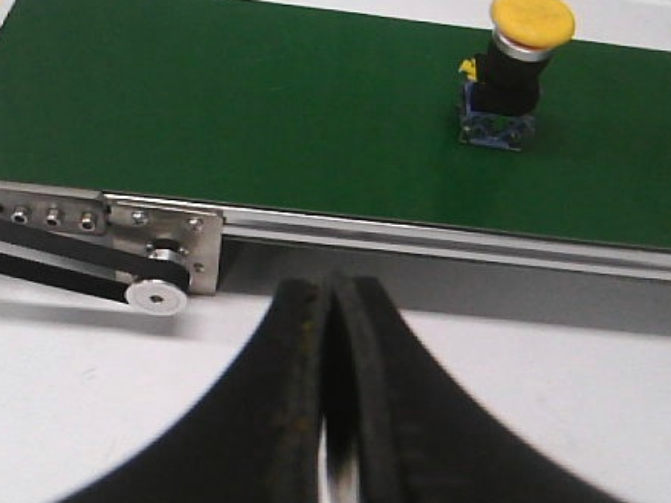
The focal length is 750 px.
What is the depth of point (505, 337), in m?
0.387
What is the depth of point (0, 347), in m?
0.348
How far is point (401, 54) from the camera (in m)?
0.416
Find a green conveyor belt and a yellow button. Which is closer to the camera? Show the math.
Green conveyor belt: pixel (115, 86), depth ≈ 37.1 cm
Yellow button: pixel (532, 17), depth ≈ 33.3 cm
Comparison: 33.3 < 37.1
Closer: yellow button
